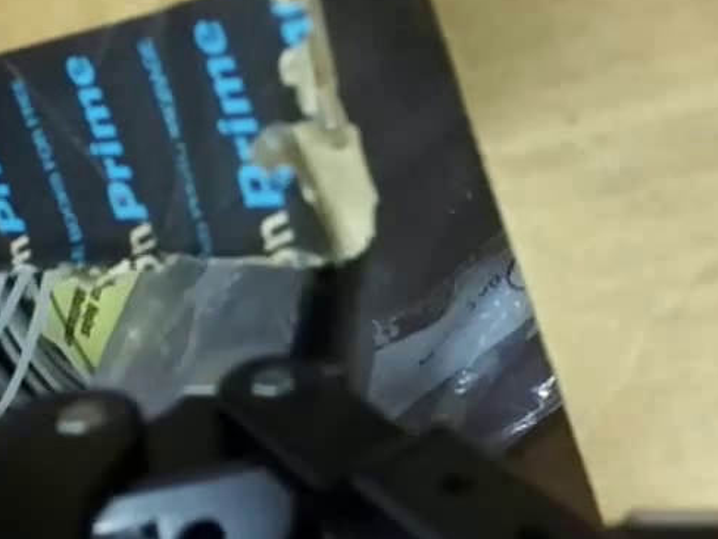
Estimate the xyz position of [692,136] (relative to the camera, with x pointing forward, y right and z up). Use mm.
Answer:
(169, 54, 21)

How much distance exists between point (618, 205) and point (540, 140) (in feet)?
0.056

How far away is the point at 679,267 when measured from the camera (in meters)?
0.179

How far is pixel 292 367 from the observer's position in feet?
0.396

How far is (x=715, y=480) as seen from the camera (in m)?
0.194

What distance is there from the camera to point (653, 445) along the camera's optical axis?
19.5cm

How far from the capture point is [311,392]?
116 millimetres

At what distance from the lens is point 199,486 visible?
11.4cm

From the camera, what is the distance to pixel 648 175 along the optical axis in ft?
0.573

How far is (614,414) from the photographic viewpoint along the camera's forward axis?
195 mm

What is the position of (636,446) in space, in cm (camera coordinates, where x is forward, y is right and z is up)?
(19.6, 5.1, -3.2)

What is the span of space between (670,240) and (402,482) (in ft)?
0.328

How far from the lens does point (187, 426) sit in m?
0.119

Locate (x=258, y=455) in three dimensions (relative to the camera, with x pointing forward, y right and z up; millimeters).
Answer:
(111, -10, -18)

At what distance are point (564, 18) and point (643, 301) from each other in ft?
0.168
